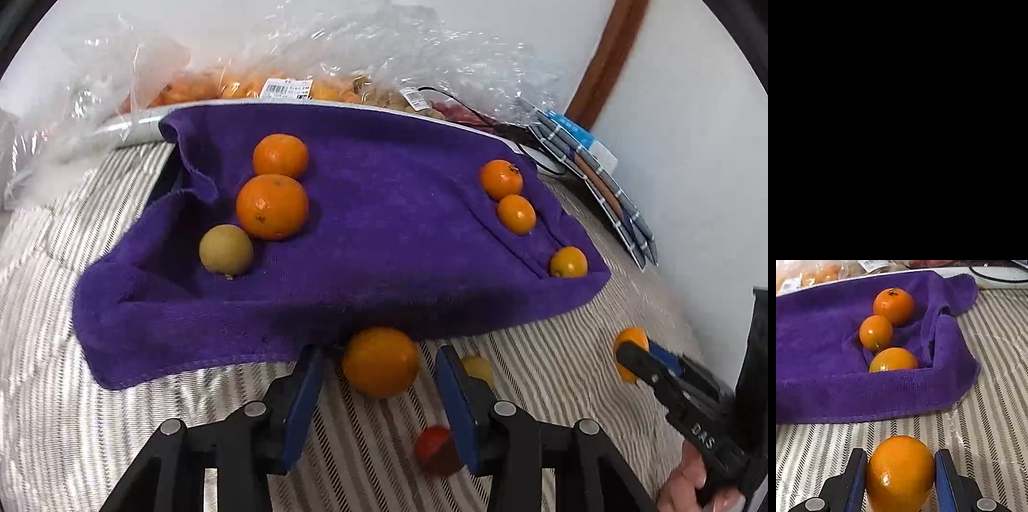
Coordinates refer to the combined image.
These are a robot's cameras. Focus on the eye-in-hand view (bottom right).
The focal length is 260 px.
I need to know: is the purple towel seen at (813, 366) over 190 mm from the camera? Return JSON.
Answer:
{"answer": true}
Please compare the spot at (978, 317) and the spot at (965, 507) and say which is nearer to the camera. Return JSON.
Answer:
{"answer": "spot at (965, 507)"}
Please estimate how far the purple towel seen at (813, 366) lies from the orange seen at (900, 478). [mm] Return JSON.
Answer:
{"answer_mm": 173}
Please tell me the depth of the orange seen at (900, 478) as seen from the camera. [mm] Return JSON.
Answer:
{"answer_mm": 98}
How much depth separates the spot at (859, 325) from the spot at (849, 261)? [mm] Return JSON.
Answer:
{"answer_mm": 106}
